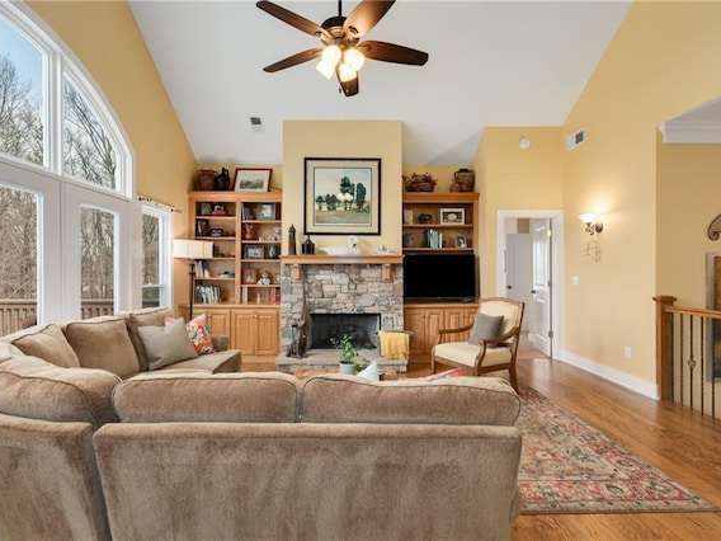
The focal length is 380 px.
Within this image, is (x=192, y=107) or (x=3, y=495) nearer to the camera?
(x=3, y=495)

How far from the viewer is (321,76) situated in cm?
507

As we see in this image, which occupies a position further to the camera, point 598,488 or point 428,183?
point 428,183

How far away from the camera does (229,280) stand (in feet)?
20.3

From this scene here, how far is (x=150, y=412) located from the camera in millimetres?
1359

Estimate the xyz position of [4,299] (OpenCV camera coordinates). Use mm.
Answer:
(-2689, 216, 2856)

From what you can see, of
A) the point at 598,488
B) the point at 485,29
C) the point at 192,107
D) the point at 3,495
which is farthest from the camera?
the point at 192,107

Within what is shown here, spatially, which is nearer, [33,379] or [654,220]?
[33,379]

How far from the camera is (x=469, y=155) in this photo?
627 cm

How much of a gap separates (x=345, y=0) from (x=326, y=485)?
15.8ft

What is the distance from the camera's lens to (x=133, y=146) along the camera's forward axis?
454 cm

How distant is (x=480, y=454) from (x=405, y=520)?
1.17ft

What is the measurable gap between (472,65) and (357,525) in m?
5.30

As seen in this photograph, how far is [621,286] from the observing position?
14.8 ft

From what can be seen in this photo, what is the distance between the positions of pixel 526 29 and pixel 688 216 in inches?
110

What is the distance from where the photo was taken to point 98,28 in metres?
3.91

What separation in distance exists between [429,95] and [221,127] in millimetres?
3130

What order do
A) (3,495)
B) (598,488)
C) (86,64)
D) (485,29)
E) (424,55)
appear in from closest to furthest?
(3,495) → (598,488) → (424,55) → (86,64) → (485,29)

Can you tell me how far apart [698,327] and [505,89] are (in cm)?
365

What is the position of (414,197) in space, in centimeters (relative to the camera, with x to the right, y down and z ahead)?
(85, -115, 604)

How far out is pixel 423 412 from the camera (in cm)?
136

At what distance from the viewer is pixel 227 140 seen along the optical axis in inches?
237

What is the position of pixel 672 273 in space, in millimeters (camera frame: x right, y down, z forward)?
(3269, 33, 4037)
